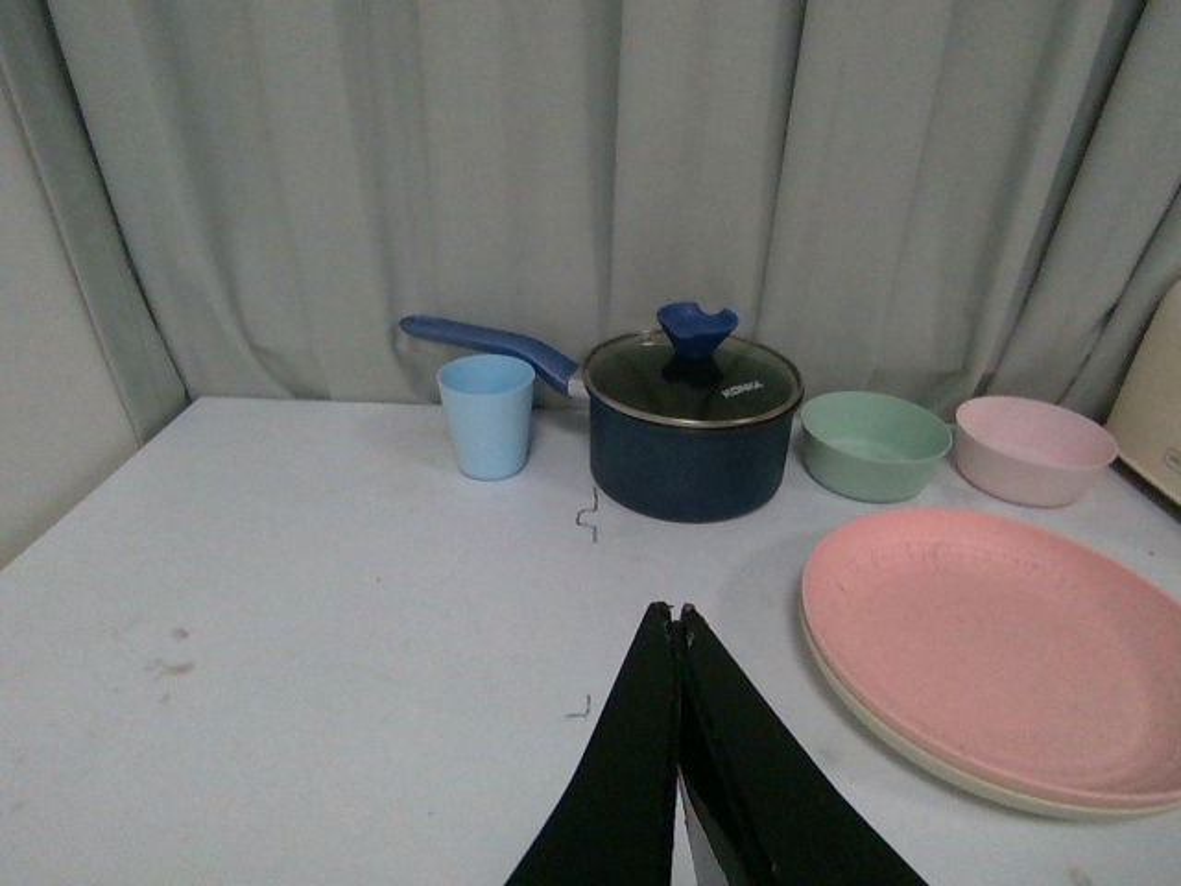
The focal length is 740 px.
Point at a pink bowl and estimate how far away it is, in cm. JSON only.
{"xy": [1039, 475], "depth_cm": 56.4}
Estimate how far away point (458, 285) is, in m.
0.619
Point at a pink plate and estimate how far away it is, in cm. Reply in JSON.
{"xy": [1006, 656], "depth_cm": 43.6}
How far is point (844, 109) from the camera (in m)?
0.522
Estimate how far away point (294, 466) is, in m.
0.622
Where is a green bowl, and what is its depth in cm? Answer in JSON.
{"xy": [871, 432], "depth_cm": 65.5}
